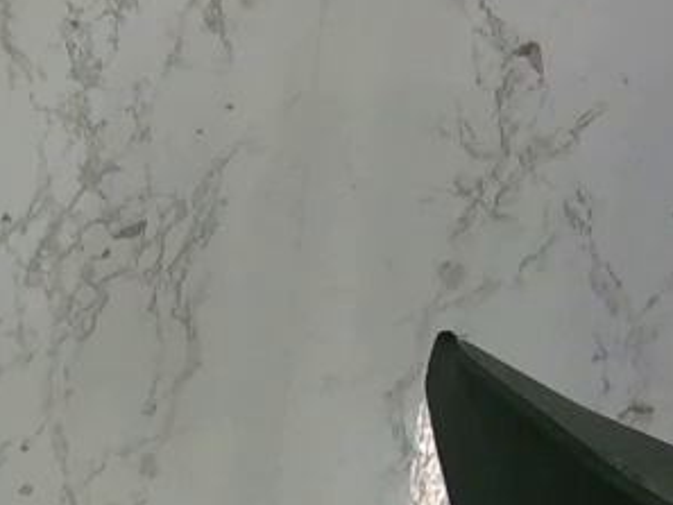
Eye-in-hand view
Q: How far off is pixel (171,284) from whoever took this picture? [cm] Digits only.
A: 49.0
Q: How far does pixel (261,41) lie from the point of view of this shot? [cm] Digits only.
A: 49.2
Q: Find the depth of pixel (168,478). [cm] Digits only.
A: 46.9
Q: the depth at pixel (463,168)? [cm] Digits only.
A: 42.9
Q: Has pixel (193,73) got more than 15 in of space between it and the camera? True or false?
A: true
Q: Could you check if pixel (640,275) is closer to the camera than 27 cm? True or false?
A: false
